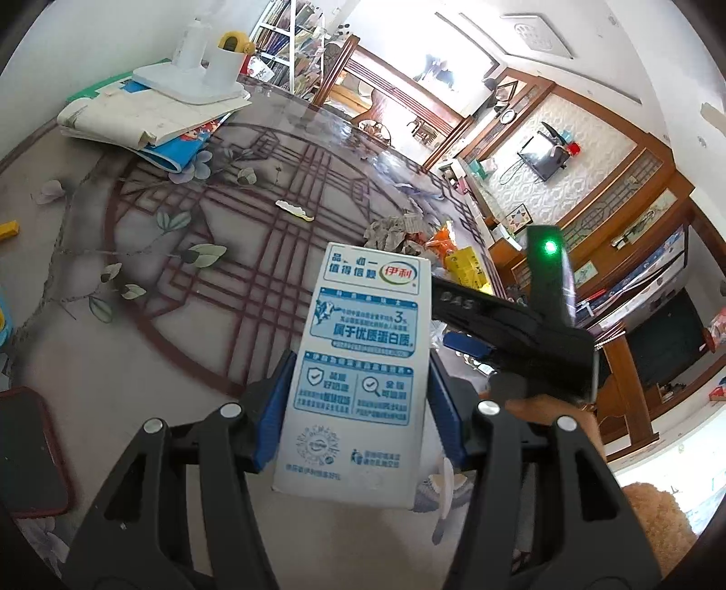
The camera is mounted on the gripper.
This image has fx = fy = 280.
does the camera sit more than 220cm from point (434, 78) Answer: yes
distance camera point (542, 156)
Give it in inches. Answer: 101.4
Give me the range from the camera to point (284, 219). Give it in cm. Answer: 29.7
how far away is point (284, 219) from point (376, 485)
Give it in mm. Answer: 275
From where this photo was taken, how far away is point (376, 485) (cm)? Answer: 7.9
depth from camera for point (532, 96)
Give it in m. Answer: 2.869
